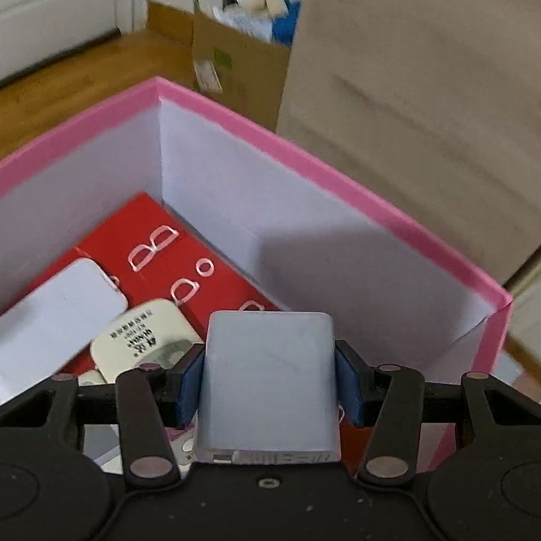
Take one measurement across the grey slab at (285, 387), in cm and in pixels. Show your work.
True size ~ 4.0 cm
Opposite edges: (201, 386), (335, 389)
Apparent size = sqrt((335 - 201)**2 + (389 - 386)**2) = 134 px
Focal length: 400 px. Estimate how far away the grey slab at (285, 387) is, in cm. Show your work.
Distance = focal length * true size / apparent size = 400 * 4.0 / 134 = 11.9 cm
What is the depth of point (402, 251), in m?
0.164
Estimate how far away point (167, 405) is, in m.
0.093
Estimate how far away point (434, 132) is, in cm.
47.0
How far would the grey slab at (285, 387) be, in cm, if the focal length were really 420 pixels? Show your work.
Distance = focal length * true size / apparent size = 420 * 4.0 / 134 = 12.5 cm
